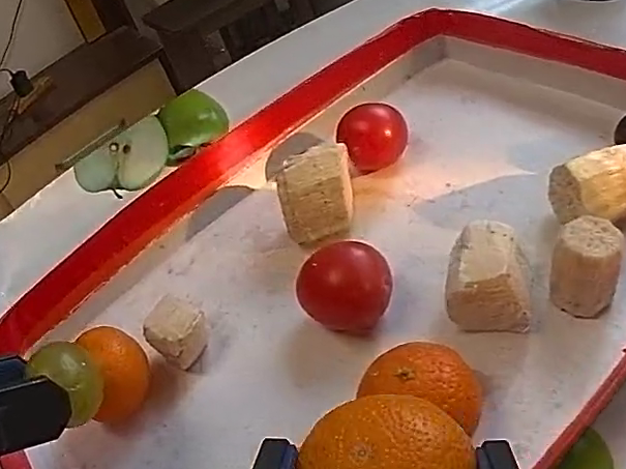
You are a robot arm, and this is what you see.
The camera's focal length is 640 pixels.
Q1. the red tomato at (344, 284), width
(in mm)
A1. 33

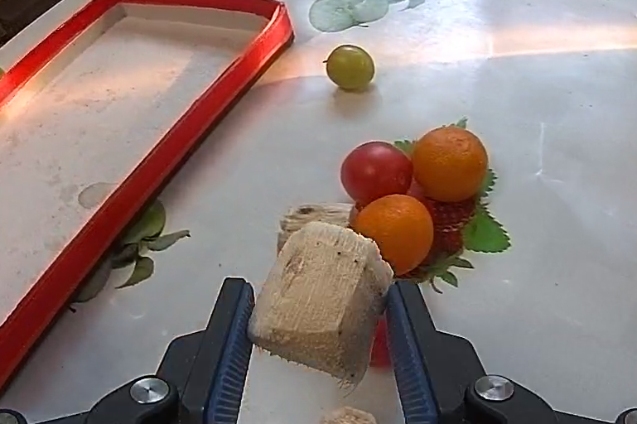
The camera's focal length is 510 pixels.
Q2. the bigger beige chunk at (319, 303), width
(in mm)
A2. 27

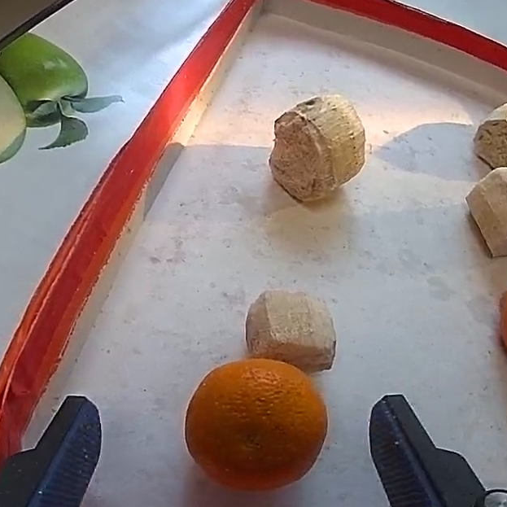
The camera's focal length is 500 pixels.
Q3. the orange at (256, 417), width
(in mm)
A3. 35

